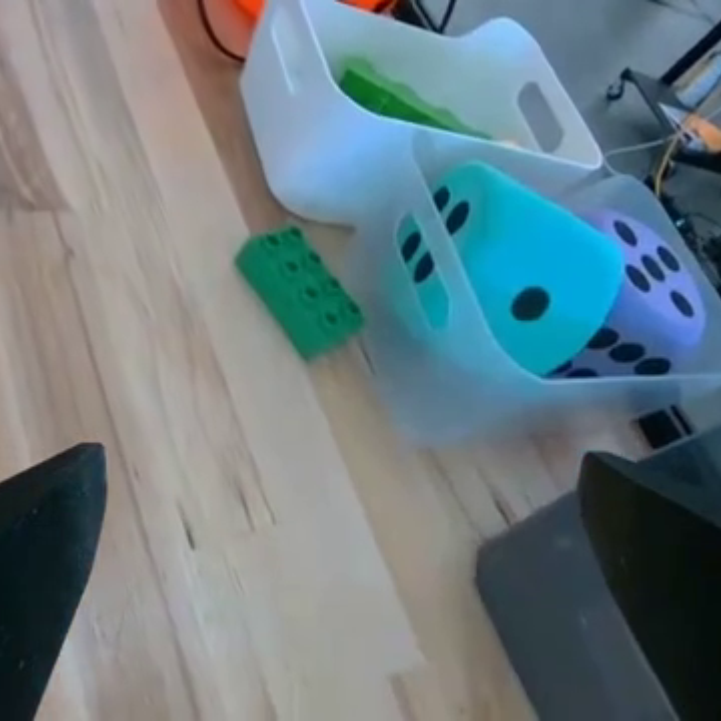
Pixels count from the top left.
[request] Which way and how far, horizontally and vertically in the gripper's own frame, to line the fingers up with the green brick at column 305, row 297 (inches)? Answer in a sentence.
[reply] To line the gripper up with the green brick at column 305, row 297 in its own frame, it should move 0.1 inches left and 0.9 inches down.
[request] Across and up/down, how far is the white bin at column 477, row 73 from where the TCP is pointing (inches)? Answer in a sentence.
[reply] Lining up the fingers on the white bin at column 477, row 73 means moving them 4.8 inches right and 3.4 inches up.
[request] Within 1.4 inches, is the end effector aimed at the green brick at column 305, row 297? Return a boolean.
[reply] True
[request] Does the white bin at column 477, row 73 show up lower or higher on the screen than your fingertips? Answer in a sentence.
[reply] In the picture, the white bin at column 477, row 73 appears higher than the fingertips.
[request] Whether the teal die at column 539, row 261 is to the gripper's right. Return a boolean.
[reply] True
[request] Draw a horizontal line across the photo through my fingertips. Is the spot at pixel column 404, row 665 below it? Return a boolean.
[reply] True.
